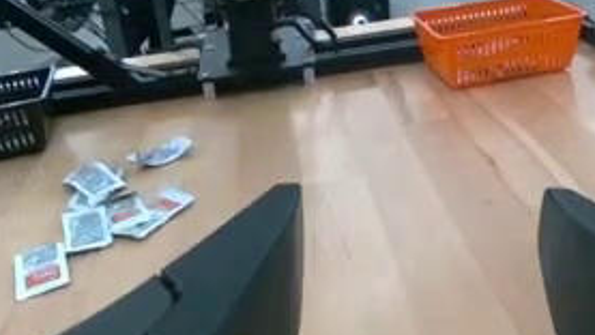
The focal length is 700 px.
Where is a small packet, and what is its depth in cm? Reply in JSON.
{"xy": [41, 265], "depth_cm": 45.6}
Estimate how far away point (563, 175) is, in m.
0.495
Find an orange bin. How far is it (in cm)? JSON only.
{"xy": [495, 39], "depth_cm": 66.4}
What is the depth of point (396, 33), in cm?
79.2
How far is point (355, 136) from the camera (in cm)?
59.6
